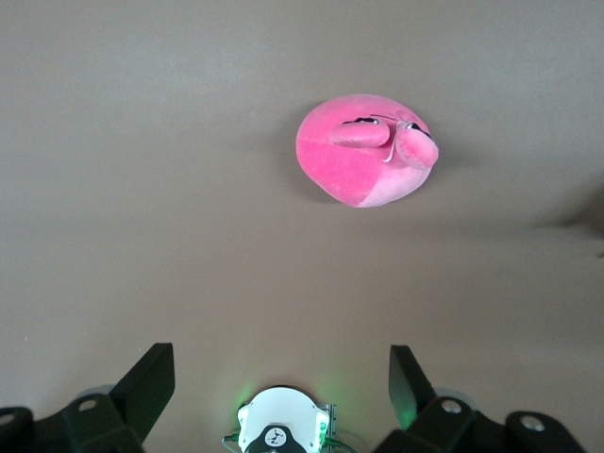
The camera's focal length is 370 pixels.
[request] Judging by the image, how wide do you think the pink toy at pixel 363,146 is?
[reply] 6.5 inches
